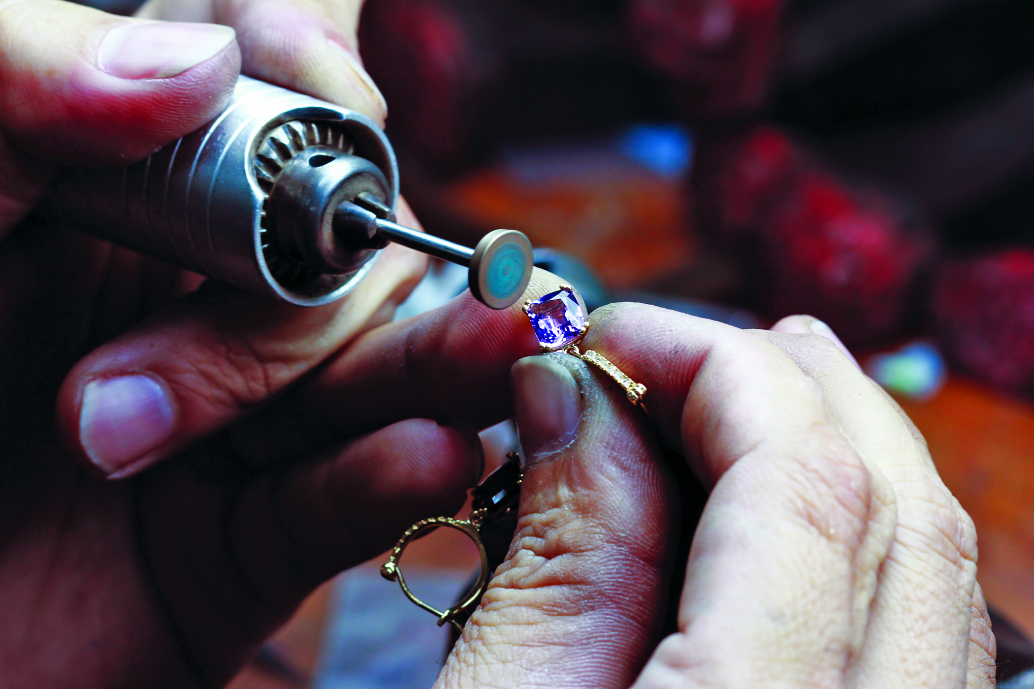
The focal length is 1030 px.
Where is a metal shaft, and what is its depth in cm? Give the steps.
Pixel: (425, 243)
Endpoints: (376, 224), (470, 258)
Size in the image = √((470 − 376)² + (258 − 224)²) = 100 px
Real size ≈ 1.5 cm
Distance = focal length × real size ÷ size in the image = 1030 × 1.5 ÷ 100 = 15.4 cm
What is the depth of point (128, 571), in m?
0.223
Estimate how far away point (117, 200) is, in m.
0.169
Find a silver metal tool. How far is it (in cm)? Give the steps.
Pixel: (273, 204)
Endpoints: (58, 175), (525, 237)
Size in the image = √((525 − 58)² + (237 − 175)²) = 471 px
Real size ≈ 7.4 cm
Distance = focal length × real size ÷ size in the image = 1030 × 7.4 ÷ 471 = 16.2 cm
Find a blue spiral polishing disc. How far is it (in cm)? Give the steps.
Pixel: (500, 267)
Endpoints: (490, 307), (512, 230)
Size in the image = √((512 − 490)² + (307 − 230)²) = 80 px
Real size ≈ 1.1 cm
Distance = focal length × real size ÷ size in the image = 1030 × 1.1 ÷ 80 = 14.2 cm
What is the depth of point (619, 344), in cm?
15.7
